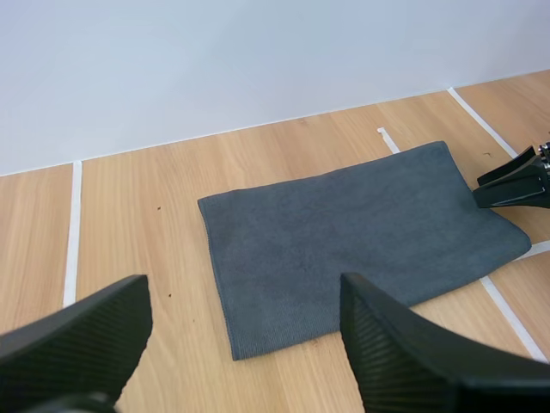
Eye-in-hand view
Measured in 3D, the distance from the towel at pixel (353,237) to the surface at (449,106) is 0.32 m.
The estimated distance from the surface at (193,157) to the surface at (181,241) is 0.14 m.
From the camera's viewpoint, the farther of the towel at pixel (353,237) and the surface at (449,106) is the surface at (449,106).
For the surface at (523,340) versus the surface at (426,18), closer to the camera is the surface at (523,340).
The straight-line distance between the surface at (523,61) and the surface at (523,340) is 0.49 m.
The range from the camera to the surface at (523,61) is 0.58 m.
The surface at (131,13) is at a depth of 0.34 m.
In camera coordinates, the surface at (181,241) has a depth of 0.40 m.
